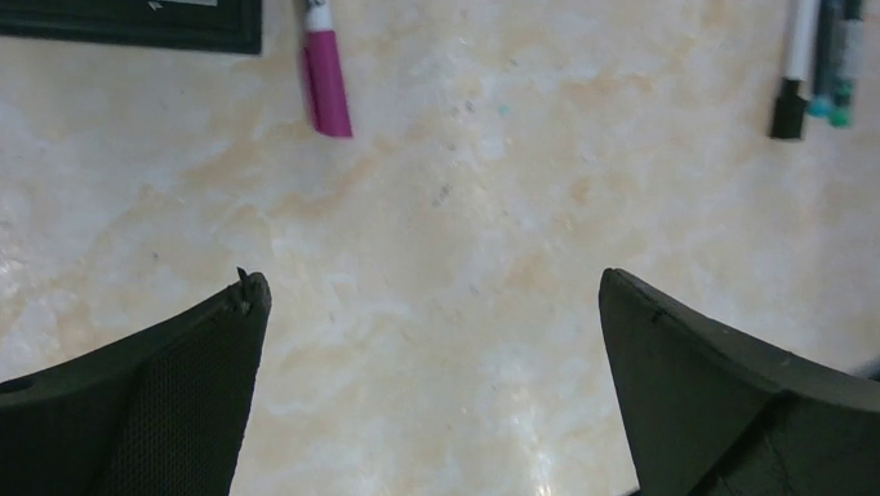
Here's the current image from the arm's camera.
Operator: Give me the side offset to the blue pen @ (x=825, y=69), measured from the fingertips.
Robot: 213 mm right.
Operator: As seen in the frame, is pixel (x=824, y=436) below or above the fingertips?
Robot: Below.
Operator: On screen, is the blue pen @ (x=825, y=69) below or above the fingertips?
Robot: Above.
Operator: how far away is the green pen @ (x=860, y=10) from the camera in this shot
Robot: 301 mm.
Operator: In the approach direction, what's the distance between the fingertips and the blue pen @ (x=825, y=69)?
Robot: 175 mm.
